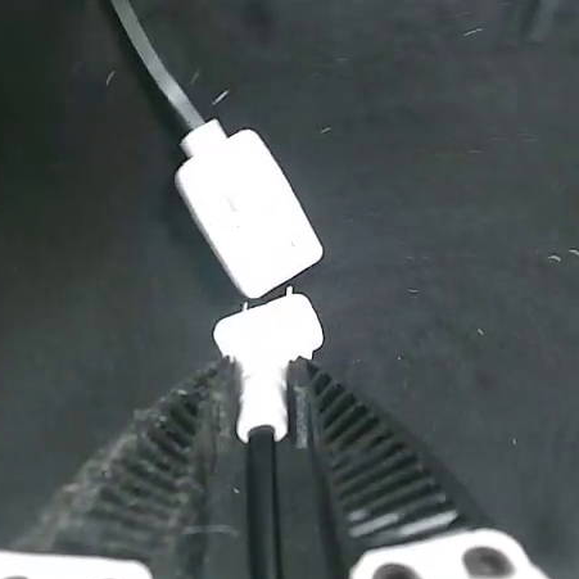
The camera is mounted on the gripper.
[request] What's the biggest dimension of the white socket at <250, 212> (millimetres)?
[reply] around 57 mm
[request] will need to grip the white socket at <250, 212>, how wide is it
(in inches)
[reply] around 1.3 in
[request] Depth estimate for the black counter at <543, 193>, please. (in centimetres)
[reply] around 24.0 cm
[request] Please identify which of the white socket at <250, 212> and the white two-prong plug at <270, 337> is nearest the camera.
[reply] the white two-prong plug
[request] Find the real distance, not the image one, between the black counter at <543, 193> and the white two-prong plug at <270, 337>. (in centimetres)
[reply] around 15.7 cm
